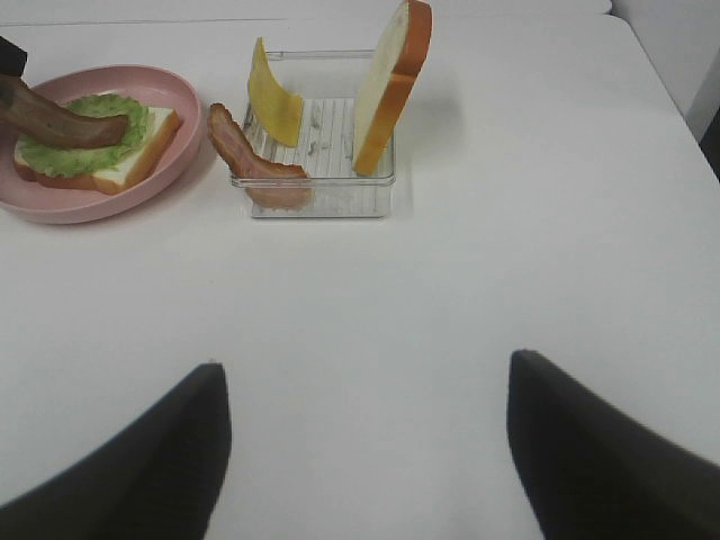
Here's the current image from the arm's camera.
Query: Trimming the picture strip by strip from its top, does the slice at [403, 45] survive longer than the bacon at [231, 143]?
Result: No
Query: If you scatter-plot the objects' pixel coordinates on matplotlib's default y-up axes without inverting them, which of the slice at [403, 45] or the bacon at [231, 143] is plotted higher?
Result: The bacon
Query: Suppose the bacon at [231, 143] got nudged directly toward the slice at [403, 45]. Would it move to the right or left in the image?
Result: Right
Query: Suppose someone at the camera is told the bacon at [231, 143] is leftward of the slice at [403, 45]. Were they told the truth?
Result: Yes
